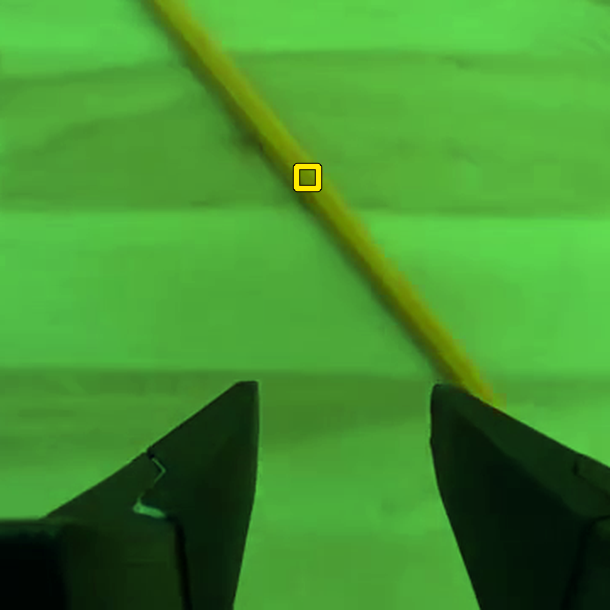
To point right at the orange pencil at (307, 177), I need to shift 7 millimetres left and 39 millimetres up.
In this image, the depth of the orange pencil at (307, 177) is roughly 147 millimetres.
